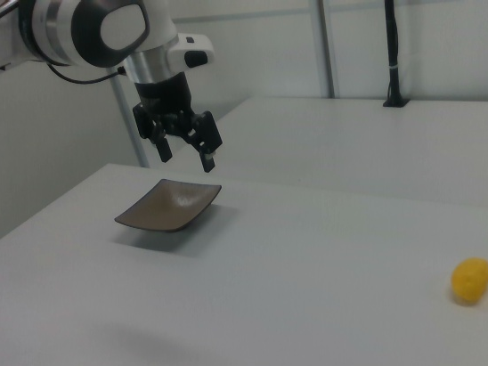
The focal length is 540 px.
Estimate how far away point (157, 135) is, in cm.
87.3
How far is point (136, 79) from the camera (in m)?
0.77
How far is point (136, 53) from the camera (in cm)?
73.9
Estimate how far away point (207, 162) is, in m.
0.87
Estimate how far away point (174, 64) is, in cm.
76.3
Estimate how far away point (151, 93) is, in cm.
78.4
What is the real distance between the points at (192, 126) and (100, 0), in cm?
25.0
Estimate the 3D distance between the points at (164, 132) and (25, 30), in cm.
25.3
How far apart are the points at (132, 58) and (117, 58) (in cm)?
7.2
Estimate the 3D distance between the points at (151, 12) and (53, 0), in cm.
12.0
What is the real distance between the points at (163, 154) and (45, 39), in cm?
29.0
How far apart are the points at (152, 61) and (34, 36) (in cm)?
15.0
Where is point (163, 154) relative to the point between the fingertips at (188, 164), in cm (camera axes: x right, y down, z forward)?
-4.3, -1.7, 0.6
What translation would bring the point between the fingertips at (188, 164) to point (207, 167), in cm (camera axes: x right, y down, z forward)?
3.6, 0.9, -3.4
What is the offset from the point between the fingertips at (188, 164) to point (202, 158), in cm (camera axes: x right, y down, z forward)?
3.1, -0.4, -4.6
